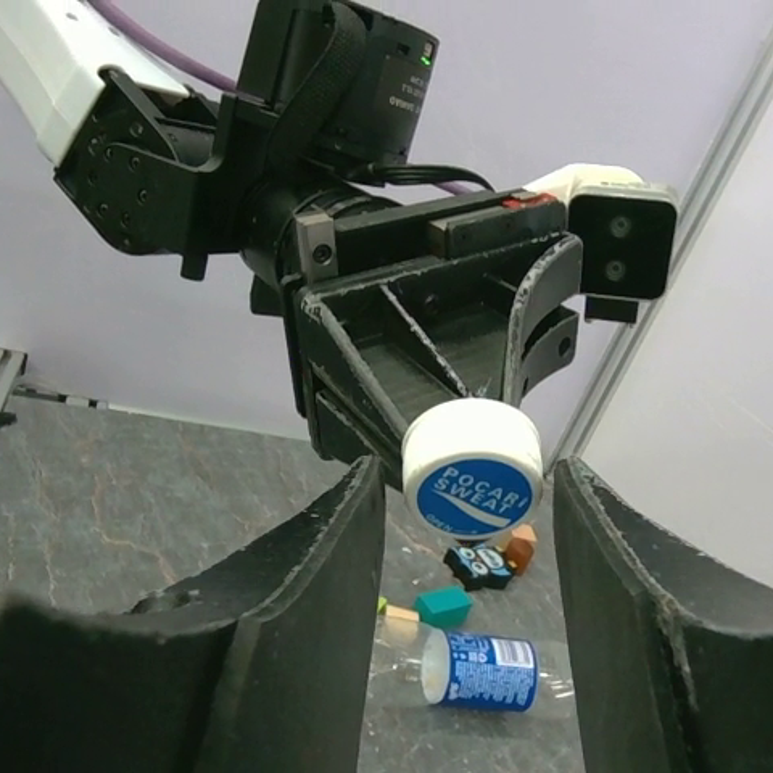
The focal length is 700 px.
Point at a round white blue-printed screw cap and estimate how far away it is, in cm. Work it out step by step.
Location: (472, 442)
Edges: (403, 468), (541, 468)
Size in the image = 541 - 403 = 138 px
True size ≈ 2.8 cm
Depth = focal length · true size / size in the image = 700 · 2.8 / 138 = 14.2 cm
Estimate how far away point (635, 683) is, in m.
0.07
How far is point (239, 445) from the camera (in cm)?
76.3
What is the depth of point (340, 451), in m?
0.21
